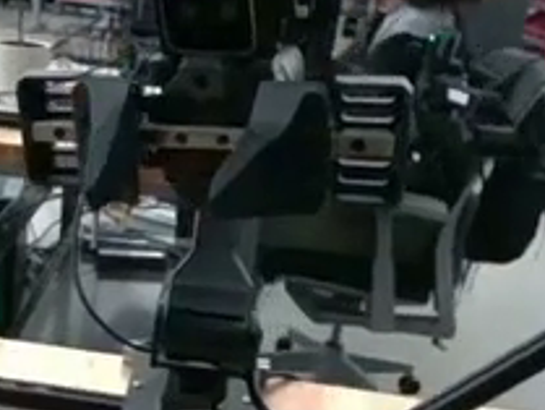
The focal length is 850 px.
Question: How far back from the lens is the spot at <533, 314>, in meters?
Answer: The spot at <533, 314> sits about 3.361 meters away.

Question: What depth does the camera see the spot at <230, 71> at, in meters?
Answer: I'd say 0.402 meters.

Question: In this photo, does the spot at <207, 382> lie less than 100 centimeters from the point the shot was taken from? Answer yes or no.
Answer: yes

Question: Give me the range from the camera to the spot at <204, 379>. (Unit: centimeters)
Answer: Maybe 69.8 centimeters.

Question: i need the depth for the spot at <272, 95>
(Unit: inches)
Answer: Maybe 15.0 inches.

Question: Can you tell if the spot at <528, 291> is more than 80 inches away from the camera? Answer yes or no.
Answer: yes

